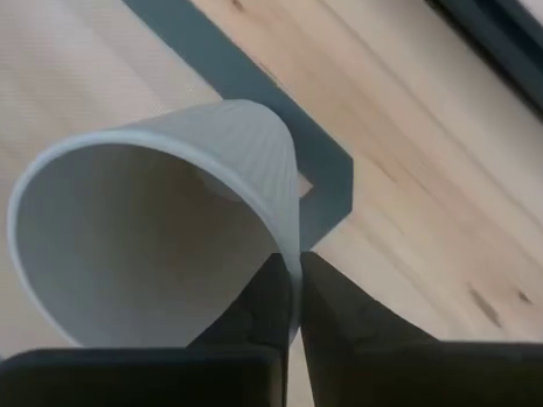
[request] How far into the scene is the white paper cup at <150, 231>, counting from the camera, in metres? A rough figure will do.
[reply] It's 0.15 m away.
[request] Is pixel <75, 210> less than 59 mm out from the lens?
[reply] no
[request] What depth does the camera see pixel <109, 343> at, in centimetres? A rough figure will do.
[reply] Approximately 11 cm.
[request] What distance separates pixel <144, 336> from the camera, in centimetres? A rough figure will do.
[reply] 12 cm or so.
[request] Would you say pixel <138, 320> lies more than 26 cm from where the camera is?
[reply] no
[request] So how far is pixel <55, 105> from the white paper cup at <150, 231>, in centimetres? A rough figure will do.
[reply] The distance is about 13 cm.
